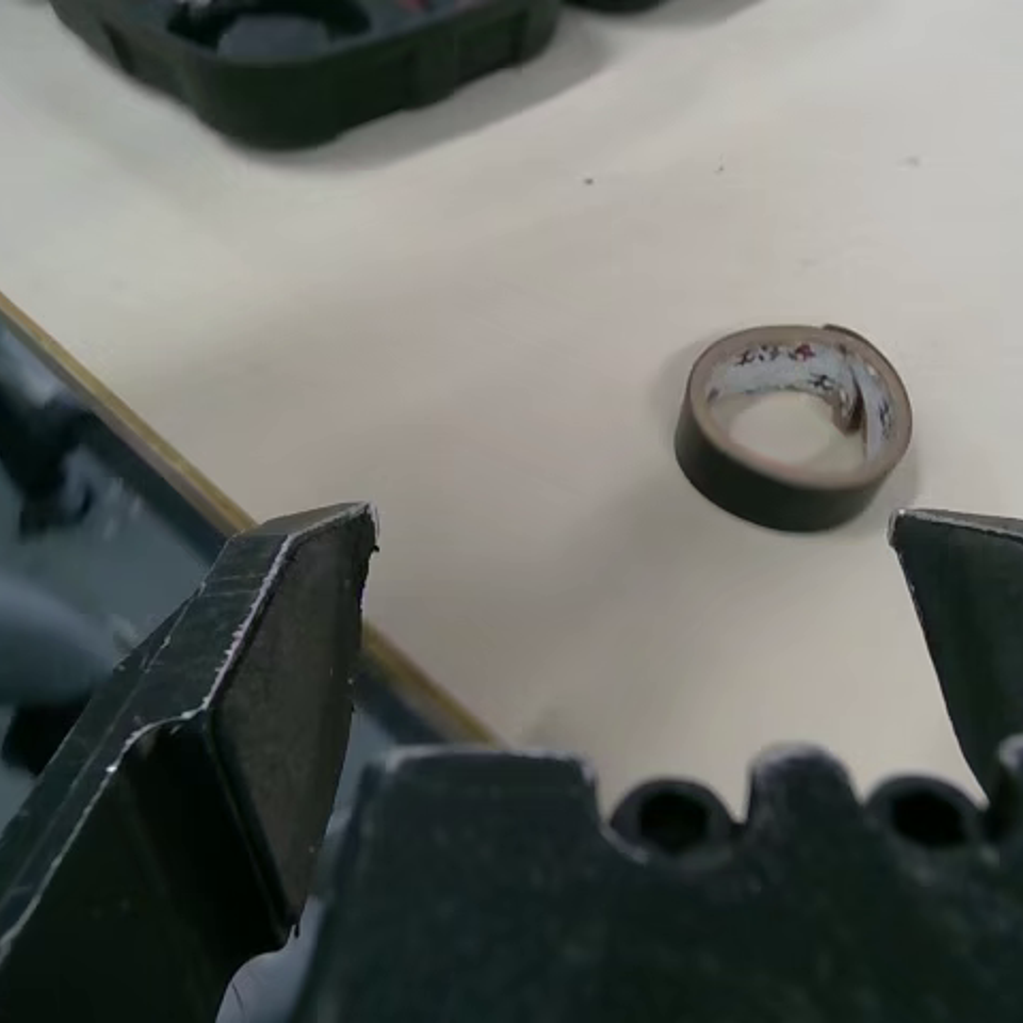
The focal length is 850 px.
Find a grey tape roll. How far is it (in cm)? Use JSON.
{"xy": [830, 363], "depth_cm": 20.6}
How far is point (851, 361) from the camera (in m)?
0.204
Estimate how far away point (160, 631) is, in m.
0.065
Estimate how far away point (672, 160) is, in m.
0.262
